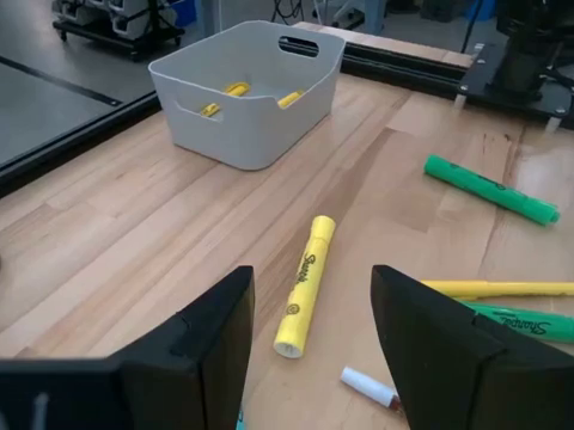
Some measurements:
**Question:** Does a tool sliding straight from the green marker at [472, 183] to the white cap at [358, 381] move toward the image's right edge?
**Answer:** no

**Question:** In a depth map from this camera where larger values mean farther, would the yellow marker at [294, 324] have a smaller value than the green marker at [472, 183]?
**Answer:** yes

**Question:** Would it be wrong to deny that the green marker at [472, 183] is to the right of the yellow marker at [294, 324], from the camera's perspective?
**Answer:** yes

